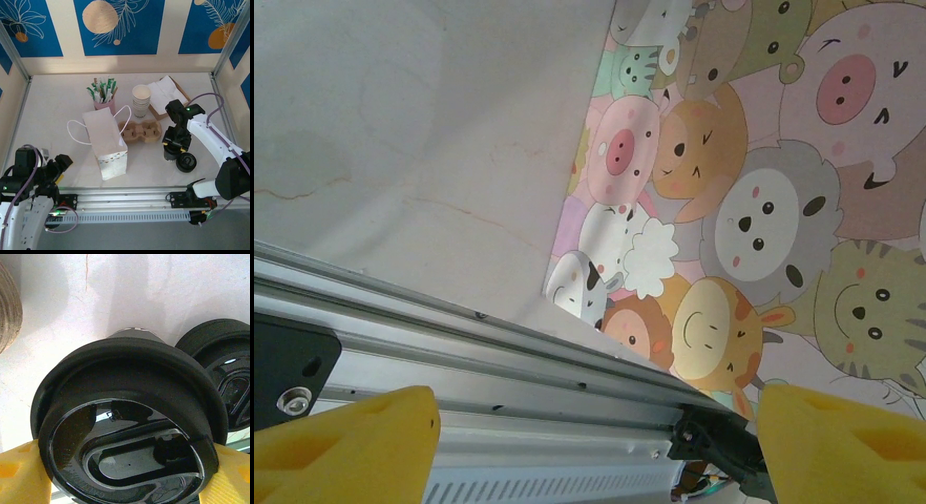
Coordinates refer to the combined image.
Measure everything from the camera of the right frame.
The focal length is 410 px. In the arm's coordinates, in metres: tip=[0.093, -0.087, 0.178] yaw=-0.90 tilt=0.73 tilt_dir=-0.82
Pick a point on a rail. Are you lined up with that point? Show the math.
Rail: pixel (463, 357)
Spot straight below the gripper: (377, 228)
Error right in the image ~ 0.034 m
Error up in the image ~ -0.101 m
Image right, in the arm's axes = (cos(yaw), sin(yaw)) = (cos(-0.90), sin(-0.90)) = (0.622, -0.783)
Image up, in the arm's axes = (-sin(yaw), cos(yaw)) = (0.783, 0.622)
Move = error right * image right + error up * image up = 0.034 * (0.622, -0.783) + (-0.101) * (0.783, 0.622) = (-0.058, -0.089) m
Goal = tip + move = (0.093, -0.087) + (-0.058, -0.089) = (0.035, -0.176) m
Distance to move = sqrt((-0.058)**2 + (-0.089)**2) = 0.106 m
Lined up (within 0.02 m)? 0.106 >= 0.02, so no
